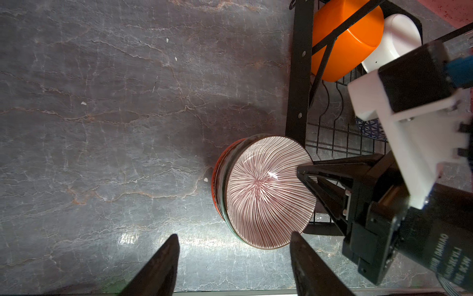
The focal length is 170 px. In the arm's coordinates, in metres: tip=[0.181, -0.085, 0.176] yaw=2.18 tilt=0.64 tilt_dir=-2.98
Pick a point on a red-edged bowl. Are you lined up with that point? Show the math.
Red-edged bowl: pixel (214, 179)
Where the gripper would land if lowered straight down: (201, 194)
Gap right in the image ≈ 0.009 m
Gap up in the image ≈ 0.025 m
Image right, in the arm's axes = (cos(yaw), sin(yaw)) = (cos(2.18), sin(2.18)) = (-0.572, 0.820)
Image up, in the arm's axes = (-sin(yaw), cos(yaw)) = (-0.820, -0.572)
Move = gap right × image right + gap up × image up = 0.009 × (-0.572, 0.820) + 0.025 × (-0.820, -0.572) = (-0.026, -0.007) m
Target = tip + move = (0.181, -0.085) + (-0.026, -0.007) = (0.155, -0.092) m
Length of the move = √((-0.026)² + (-0.007)²) = 0.027 m
Lined up (within 0.02 m)? 0.027 ≥ 0.02, so no
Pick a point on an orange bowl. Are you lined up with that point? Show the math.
Orange bowl: pixel (346, 44)
Where the gripper would land if lowered straight down: (201, 194)
Gap right in the image ≈ 0.191 m
Gap up in the image ≈ 0.201 m
Image right, in the arm's axes = (cos(yaw), sin(yaw)) = (cos(2.18), sin(2.18)) = (-0.572, 0.820)
Image up, in the arm's axes = (-sin(yaw), cos(yaw)) = (-0.820, -0.572)
Move = gap right × image right + gap up × image up = 0.191 × (-0.572, 0.820) + 0.201 × (-0.820, -0.572) = (-0.274, 0.042) m
Target = tip + move = (0.181, -0.085) + (-0.274, 0.042) = (-0.093, -0.043) m
Length of the move = √((-0.274)² + 0.042²) = 0.277 m
Lined up (within 0.02 m)? 0.277 ≥ 0.02, so no
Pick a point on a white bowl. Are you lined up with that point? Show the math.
White bowl: pixel (399, 38)
Where the gripper would land if lowered straight down: (201, 194)
Gap right in the image ≈ 0.351 m
Gap up in the image ≈ 0.256 m
Image right, in the arm's axes = (cos(yaw), sin(yaw)) = (cos(2.18), sin(2.18)) = (-0.572, 0.820)
Image up, in the arm's axes = (-sin(yaw), cos(yaw)) = (-0.820, -0.572)
Move = gap right × image right + gap up × image up = 0.351 × (-0.572, 0.820) + 0.256 × (-0.820, -0.572) = (-0.411, 0.141) m
Target = tip + move = (0.181, -0.085) + (-0.411, 0.141) = (-0.230, 0.056) m
Length of the move = √((-0.411)² + 0.141²) = 0.435 m
Lined up (within 0.02 m)? 0.435 ≥ 0.02, so no
